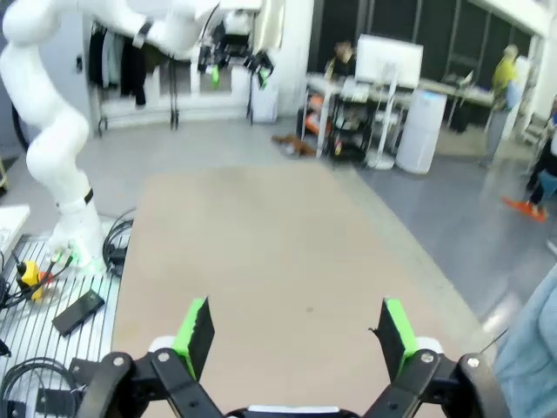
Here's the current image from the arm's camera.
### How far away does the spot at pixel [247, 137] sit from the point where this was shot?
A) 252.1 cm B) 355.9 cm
B

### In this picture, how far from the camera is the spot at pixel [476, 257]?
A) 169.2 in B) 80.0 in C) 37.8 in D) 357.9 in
B

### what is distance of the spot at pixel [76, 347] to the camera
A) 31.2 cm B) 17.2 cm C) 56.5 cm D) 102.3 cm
C

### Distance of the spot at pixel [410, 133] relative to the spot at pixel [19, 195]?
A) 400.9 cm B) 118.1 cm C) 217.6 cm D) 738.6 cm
A

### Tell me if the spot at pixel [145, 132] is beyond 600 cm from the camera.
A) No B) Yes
A

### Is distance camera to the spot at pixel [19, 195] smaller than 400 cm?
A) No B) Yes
B

